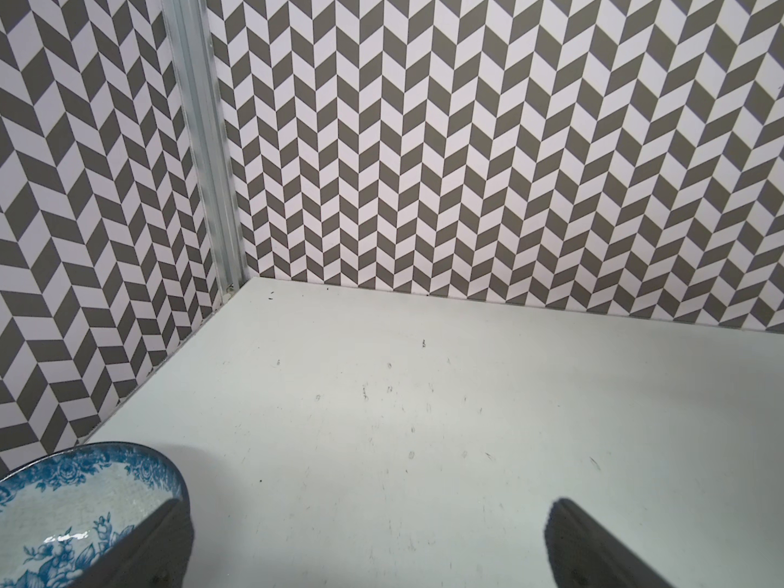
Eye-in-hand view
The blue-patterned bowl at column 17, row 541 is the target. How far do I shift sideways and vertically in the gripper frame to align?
20.0 centimeters to the left, 13.7 centimeters down
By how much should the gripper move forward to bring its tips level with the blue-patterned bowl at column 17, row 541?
7.5 centimeters
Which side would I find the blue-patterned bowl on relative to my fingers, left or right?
Left
